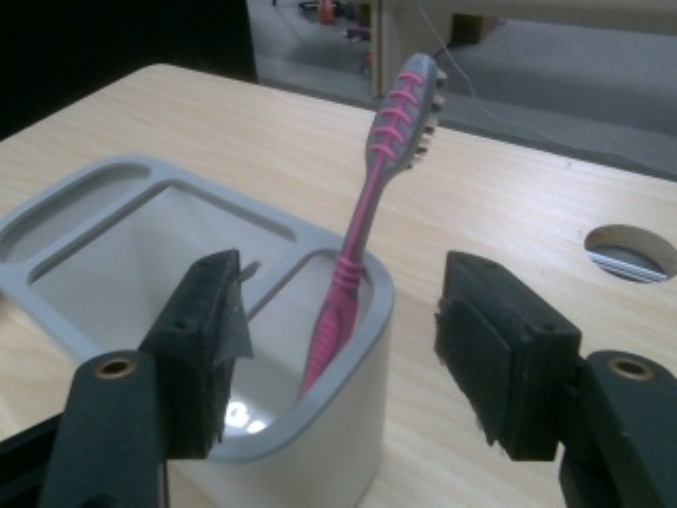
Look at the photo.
Prompt: What distance is pixel [432, 299] from the camera at? Tell me briefly.
Response: Roughly 27.7 cm.

Prompt: Please report the distance between the lens and pixel [309, 22]. Tell me briefly.
Response: 220.1 cm.

Prompt: Could you work out the distance between pixel [445, 477] and pixel [574, 259]? Tell me briefly.
Response: approx 16.2 cm

Prompt: Which is the more faraway one, pixel [445, 477] or pixel [574, 259]? Tell me briefly.
Response: pixel [574, 259]

Prompt: Could you estimate how far pixel [278, 81] is from the camera? Tell me briefly.
Response: Estimated at 181.1 cm.

Prompt: Give the depth of pixel [11, 363] relative to the camera. Tell me briefly.
Response: It's 25.6 cm away.

